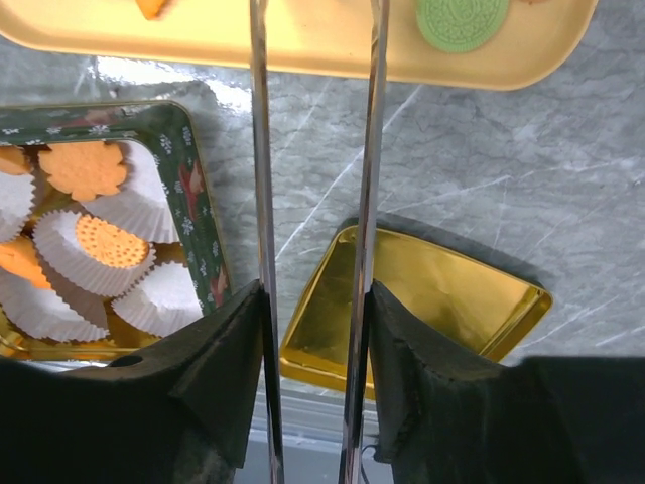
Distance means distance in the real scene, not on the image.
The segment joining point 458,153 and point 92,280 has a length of 26.5 cm.
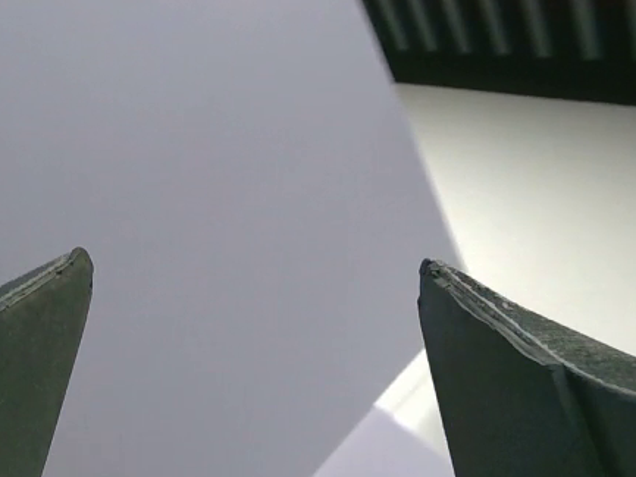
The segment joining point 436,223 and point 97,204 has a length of 65.7 cm.
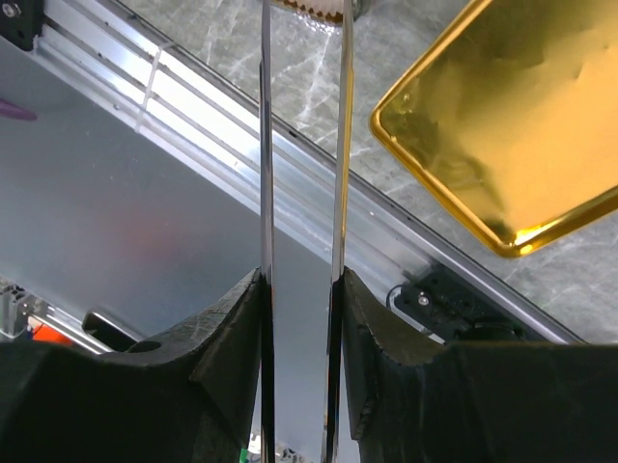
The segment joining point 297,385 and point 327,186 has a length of 32.6 cm.
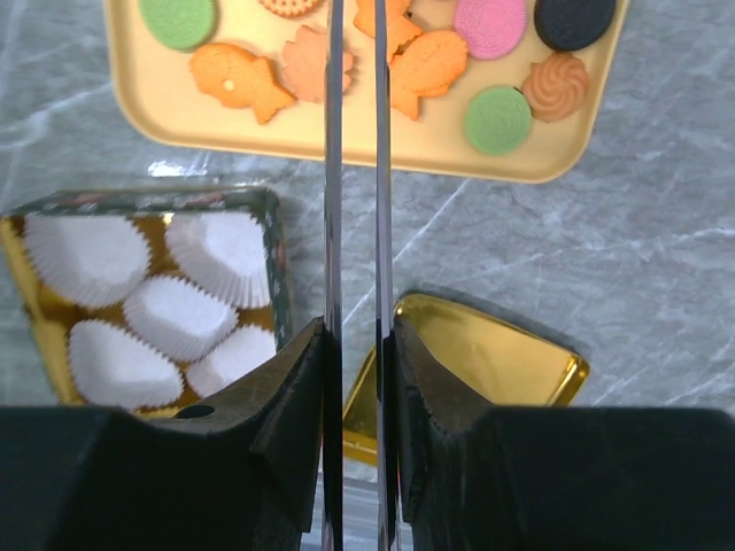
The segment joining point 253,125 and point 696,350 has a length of 40.2 cm.
